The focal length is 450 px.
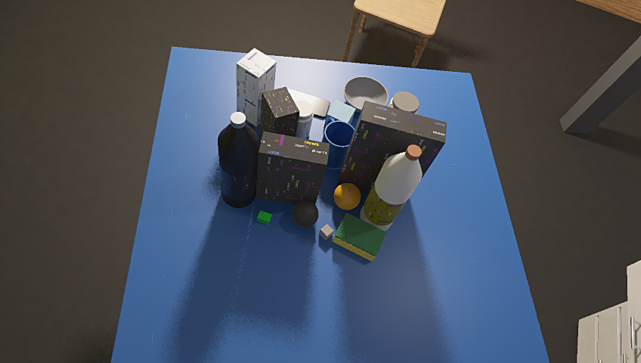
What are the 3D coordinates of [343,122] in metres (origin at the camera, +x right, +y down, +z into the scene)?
(0.062, -0.157, 1.209)

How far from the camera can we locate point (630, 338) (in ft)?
4.821

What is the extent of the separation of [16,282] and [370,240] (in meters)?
1.540

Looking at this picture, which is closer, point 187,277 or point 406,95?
point 187,277

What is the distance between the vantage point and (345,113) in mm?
1275

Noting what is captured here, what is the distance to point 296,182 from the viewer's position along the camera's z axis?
1080 mm

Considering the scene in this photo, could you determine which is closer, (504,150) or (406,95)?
(406,95)

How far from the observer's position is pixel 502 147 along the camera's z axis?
2567 mm

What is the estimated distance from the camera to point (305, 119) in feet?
3.944

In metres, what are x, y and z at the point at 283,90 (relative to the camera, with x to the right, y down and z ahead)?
(-0.096, -0.233, 1.152)

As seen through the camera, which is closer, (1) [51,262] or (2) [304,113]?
(2) [304,113]

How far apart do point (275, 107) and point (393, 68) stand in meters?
0.545

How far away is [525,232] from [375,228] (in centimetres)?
148.5

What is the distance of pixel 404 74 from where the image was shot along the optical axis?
58.33 inches

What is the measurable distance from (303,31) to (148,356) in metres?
2.290

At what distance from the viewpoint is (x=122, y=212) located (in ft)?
6.647

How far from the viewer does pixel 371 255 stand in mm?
1099
